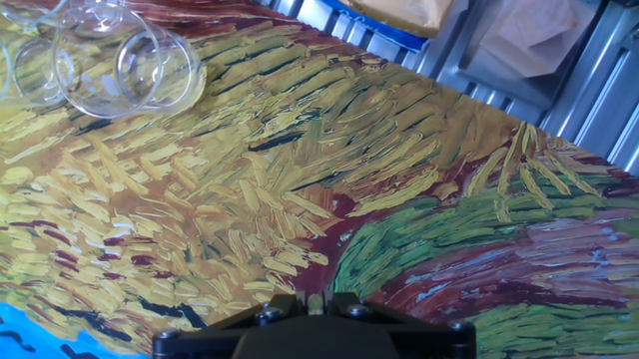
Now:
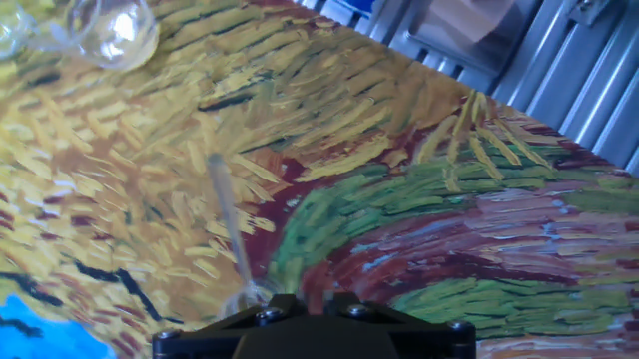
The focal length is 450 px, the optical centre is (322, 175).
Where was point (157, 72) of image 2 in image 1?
[206, 114]
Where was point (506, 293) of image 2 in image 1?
[556, 317]
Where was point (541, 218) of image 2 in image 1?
[590, 245]
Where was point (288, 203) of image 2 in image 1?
[341, 238]
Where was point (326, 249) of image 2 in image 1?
[380, 281]
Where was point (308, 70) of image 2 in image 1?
[355, 107]
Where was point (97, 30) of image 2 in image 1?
[144, 74]
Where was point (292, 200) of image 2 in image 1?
[344, 235]
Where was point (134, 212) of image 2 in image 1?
[192, 250]
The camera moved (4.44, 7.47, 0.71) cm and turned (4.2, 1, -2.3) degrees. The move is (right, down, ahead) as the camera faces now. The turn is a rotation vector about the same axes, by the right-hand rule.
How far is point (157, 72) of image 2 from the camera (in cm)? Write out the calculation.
Same point in image 1: (206, 114)
Lens distortion: small
Corrected for the turn = (206, 114) rotated by (-4.2, -1, 2.3) degrees = (200, 142)
Disparity in y = 142 - 72 = 70 px
Pixels from centre = 142 - 175 = -33 px
Depth = (focal length * move down - pixels from centre * move ahead) / disparity = (450 * 7.47 - (-33) * 0.71) / 70 = (3361.5 - (-23.43)) / 70 = 3384.93 / 70 = 48.4 cm
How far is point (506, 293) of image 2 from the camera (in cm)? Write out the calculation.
Same point in image 1: (556, 317)
Lens distortion: small
Corrected for the turn = (556, 317) rotated by (-4.2, -1, 2.3) degrees = (546, 362)
Disparity in y = 362 - 293 = 69 px
Pixels from centre = 362 - 175 = 187 px
Depth = (focal length * move down - pixels from centre * move ahead) / disparity = (450 * 7.47 - 187 * 0.71) / 69 = (3361.5 - 132.77) / 69 = 3228.73 / 69 = 46.8 cm
